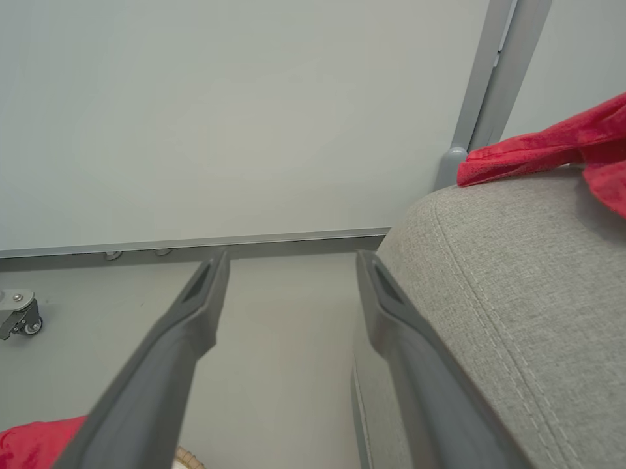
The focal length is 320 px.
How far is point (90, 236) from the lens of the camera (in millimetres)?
569

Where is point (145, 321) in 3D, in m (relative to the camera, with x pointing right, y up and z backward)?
(-0.301, -0.158, -0.548)

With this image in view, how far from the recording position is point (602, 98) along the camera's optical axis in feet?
1.603

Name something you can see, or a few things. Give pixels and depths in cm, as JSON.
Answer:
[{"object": "plain red garment", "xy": [613, 150], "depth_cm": 22.1}]

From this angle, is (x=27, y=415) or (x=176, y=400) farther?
(x=27, y=415)

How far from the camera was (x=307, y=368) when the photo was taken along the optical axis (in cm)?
48.8

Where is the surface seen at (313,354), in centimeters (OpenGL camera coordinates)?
(0.1, -18.9, -50.5)

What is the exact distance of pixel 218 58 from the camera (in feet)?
1.330

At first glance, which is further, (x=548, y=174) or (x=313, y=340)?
(x=313, y=340)

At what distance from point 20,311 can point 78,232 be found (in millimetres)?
164

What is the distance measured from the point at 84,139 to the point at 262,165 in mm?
275

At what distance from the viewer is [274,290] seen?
0.602 meters

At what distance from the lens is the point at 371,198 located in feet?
1.879

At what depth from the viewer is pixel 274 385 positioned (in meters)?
0.467

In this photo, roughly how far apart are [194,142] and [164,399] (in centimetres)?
47.1

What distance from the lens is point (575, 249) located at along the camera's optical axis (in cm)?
18.9

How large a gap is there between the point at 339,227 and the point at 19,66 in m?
0.541

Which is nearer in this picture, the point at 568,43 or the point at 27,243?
the point at 568,43
